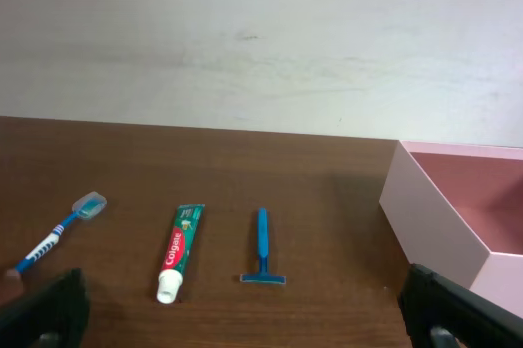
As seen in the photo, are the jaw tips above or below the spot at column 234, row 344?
The jaw tips appear above the spot at column 234, row 344 in the photo.
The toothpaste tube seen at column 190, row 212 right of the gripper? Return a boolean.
false
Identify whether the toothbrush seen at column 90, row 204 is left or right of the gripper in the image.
My answer: left.
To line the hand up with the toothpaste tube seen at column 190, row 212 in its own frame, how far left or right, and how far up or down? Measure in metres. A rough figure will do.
Move 0.07 metres to the left and 0.14 metres down.
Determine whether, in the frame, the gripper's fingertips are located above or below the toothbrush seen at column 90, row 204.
In the frame, the gripper's fingertips are below the toothbrush seen at column 90, row 204.
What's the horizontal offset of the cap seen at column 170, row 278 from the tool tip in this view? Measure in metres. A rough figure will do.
Looks like 0.07 metres to the left.
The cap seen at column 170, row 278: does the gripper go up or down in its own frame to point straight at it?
In the end effector's frame, the vertical direction toward the cap seen at column 170, row 278 is down.
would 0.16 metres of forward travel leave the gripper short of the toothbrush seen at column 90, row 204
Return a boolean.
true
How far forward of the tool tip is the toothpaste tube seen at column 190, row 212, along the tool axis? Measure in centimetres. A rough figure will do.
25 centimetres along the approach axis.
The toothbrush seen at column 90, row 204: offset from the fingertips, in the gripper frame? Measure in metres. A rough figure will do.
The TCP reaches the toothbrush seen at column 90, row 204 after a tool-frame translation of 0.19 metres to the left, 0.13 metres down and 0.25 metres forward.
